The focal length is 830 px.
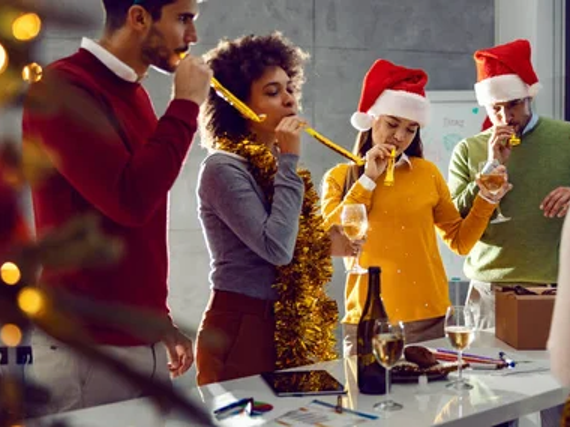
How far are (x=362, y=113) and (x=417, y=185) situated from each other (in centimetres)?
43

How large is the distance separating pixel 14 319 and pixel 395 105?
282cm

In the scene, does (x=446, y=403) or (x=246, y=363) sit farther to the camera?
(x=246, y=363)

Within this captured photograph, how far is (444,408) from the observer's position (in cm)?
172

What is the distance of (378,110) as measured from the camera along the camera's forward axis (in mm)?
3093

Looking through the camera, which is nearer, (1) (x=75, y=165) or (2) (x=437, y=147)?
(1) (x=75, y=165)

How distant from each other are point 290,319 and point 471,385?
538 millimetres

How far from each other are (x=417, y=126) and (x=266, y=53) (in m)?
0.86

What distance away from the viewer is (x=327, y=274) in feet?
8.03

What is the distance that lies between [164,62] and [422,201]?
1.28m

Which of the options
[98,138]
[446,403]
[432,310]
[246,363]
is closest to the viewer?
[98,138]

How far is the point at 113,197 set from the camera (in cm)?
158

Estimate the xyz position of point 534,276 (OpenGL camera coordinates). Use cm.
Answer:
(87, -22, -289)

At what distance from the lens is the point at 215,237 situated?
226 cm

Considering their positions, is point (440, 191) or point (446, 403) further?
point (440, 191)

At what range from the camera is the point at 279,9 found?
468 centimetres

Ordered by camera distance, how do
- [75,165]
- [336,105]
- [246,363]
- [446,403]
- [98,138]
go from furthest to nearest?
[336,105], [246,363], [446,403], [75,165], [98,138]

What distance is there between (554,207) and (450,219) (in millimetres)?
358

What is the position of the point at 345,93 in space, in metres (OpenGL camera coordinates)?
(0.35, 0.69, -4.79)

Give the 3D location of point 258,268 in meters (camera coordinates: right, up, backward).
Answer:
(-0.07, -0.15, -2.24)

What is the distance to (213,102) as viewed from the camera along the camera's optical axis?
243cm

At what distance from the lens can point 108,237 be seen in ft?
1.18

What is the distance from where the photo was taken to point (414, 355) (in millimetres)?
2013
